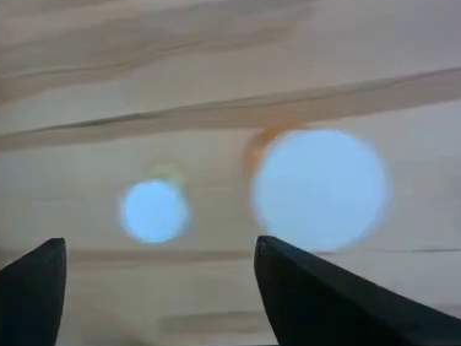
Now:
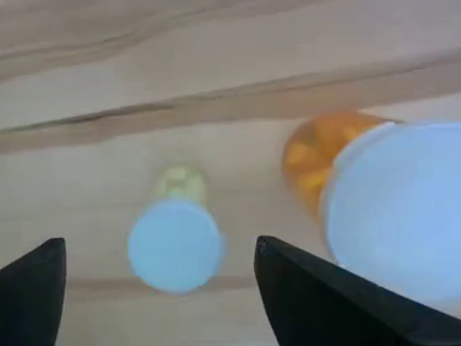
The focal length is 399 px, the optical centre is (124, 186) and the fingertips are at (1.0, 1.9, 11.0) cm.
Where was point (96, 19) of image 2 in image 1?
[104, 49]
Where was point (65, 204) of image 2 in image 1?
[78, 189]
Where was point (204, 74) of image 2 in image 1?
[186, 92]
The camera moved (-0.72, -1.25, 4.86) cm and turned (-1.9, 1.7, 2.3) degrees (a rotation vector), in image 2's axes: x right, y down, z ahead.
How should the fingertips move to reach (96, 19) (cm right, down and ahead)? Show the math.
In image 1: (104, 49)
Lens distortion: small
Corrected for the turn = (104, 49) rotated by (1.9, -1.7, -2.3) degrees = (86, 35)
Disparity in y = 35 - 19 = 16 px
Pixels from centre = 35 - 186 = -151 px
Depth = (focal length × move down - pixels from centre × move ahead) / disparity = (399 × (-1.25) - (-151) × 4.86) / 16 = (-498.75 - (-733.86)) / 16 = 235.11 / 16 = 14.7 cm
Right of the camera = (x - centre x) × depth / focal length = (96 - 124) × 14.7 / 399 = -1.0 cm
Down from the camera = (y - centre y) × depth / focal length = (19 - 186) × 14.7 / 399 = -6.2 cm
Offset = (right, down, depth) - fingertips = (-1.0, -6.2, 14.7) - (1.0, 1.9, 11.0) = (-2.0, -8.1, 3.7) cm
Between the fingers? no
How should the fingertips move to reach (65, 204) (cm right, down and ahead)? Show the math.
In image 1: (78, 189)
Lens distortion: small
Corrected for the turn = (78, 189) rotated by (1.9, -1.7, -2.3) degrees = (66, 178)
Disparity in y = 178 - 204 = -26 px
Pixels from centre = 178 - 186 = -8 px
Depth = (focal length × move down - pixels from centre × move ahead) / disparity = (399 × (-1.25) - (-8) × 4.86) / (-26) = (-498.75 - (-38.88)) / (-26) = -459.87 / (-26) = 17.7 cm
Right of the camera = (x - centre x) × depth / focal length = (65 - 124) × 17.7 / 399 = -2.6 cm
Down from the camera = (y - centre y) × depth / focal length = (204 - 186) × 17.7 / 399 = 0.8 cm
Offset = (right, down, depth) - fingertips = (-2.6, 0.8, 17.7) - (1.0, 1.9, 11.0) = (-3.6, -1.1, 6.7) cm
Between the fingers? no
